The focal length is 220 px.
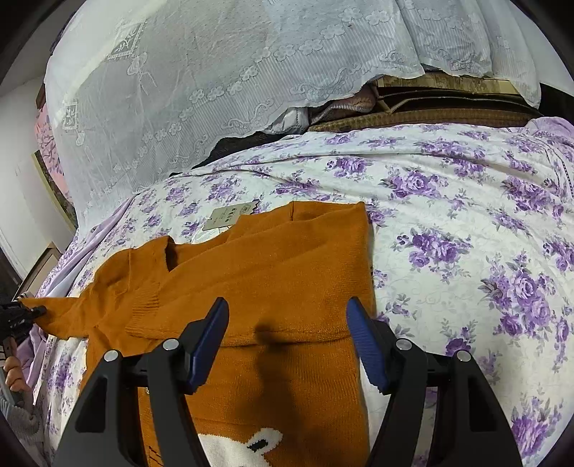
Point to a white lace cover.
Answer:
(215, 90)

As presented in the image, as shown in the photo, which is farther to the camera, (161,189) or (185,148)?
(185,148)

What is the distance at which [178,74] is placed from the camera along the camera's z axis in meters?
0.42

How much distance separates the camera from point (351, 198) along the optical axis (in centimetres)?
23.9

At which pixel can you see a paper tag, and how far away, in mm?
[230,216], 305 mm

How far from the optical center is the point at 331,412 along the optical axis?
90 millimetres

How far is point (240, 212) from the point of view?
0.30 meters

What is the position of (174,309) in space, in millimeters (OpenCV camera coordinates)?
(-107, 60, 180)

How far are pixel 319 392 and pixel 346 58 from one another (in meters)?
0.54

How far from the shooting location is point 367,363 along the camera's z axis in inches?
3.06

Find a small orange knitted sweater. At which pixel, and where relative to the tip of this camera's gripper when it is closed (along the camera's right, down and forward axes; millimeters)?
[273, 273], offset (-13, -14, 43)

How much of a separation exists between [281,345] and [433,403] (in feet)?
0.33

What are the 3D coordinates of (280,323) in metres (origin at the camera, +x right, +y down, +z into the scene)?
(-0.006, 0.051, 0.139)

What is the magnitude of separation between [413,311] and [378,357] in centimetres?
7.4

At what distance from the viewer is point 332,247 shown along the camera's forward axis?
0.17m

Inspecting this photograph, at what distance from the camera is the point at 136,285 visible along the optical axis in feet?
0.76

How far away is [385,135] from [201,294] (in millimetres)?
320

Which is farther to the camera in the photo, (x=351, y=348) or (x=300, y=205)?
(x=300, y=205)

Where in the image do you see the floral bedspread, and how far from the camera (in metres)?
(466,223), 0.151 metres

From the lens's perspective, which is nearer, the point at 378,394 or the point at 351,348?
the point at 378,394

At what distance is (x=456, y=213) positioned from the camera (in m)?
0.16
